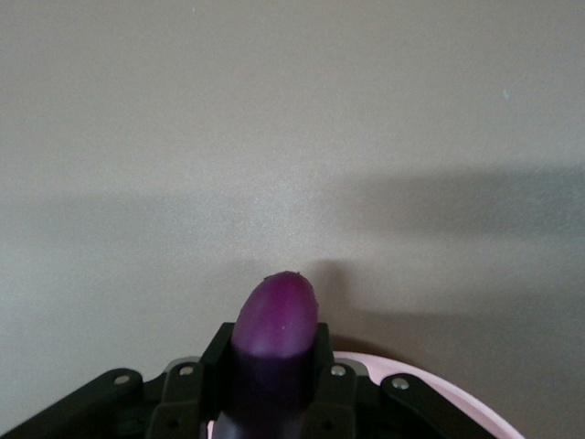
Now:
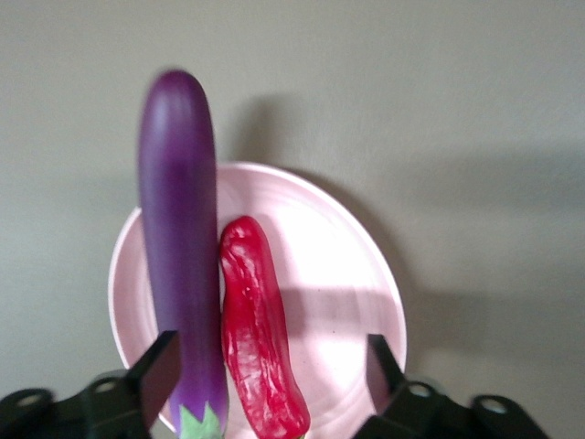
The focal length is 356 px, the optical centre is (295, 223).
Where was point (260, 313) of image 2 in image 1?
out of view
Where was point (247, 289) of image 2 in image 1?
out of view
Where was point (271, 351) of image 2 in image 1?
out of view
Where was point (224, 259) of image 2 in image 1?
out of view
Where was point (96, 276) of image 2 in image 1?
out of view
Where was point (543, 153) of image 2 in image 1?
out of view
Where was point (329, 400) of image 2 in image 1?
out of view
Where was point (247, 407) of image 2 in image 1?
out of view
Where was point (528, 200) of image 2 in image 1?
out of view
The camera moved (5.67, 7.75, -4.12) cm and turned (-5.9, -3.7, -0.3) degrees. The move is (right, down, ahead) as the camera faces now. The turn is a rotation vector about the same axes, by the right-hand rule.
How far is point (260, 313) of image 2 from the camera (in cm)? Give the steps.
Same point in image 1: out of view, so can't triangulate
Estimated depth ~ 20.2 cm
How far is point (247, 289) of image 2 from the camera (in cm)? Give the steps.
Same point in image 1: out of view, so can't triangulate
Estimated depth ~ 20.2 cm
